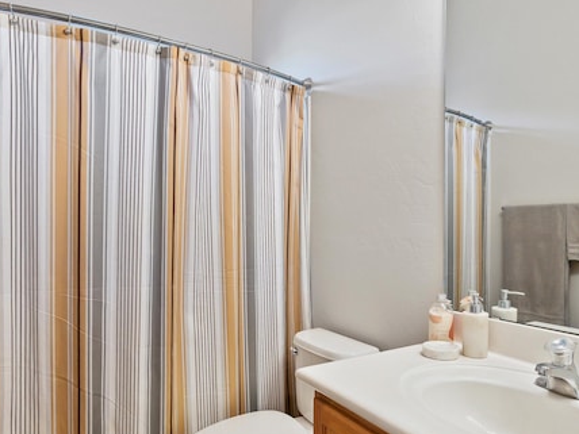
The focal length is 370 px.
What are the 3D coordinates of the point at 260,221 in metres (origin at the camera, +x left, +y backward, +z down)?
(0.12, -1.66, 0.02)

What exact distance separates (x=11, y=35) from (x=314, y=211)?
123cm

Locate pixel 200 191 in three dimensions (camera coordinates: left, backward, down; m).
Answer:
(0.35, -1.53, -0.10)

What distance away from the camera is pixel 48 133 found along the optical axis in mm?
1335

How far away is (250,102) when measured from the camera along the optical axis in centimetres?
168

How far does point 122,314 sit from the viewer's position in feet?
4.53

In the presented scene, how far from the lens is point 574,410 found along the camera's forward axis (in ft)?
2.20

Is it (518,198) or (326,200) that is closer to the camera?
(518,198)

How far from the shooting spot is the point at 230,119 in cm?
161

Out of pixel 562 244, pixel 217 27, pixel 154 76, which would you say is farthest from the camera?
pixel 217 27

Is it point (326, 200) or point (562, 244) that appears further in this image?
point (326, 200)

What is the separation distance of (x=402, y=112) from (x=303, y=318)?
99 centimetres

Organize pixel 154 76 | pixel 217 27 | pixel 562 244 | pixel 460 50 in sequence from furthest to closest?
pixel 217 27 > pixel 154 76 > pixel 460 50 > pixel 562 244

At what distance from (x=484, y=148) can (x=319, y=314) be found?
3.25 feet

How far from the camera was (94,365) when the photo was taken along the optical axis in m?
1.33

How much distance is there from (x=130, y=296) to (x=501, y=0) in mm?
1517

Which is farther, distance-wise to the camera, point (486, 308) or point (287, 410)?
point (287, 410)

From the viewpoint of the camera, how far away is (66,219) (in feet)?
4.39

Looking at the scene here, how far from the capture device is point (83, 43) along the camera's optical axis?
139cm

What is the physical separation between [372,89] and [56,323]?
140 cm

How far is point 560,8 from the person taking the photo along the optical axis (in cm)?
92

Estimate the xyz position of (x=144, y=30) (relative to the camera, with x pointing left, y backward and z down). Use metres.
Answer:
(0.72, -2.02, -0.93)

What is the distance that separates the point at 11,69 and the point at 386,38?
1254 millimetres
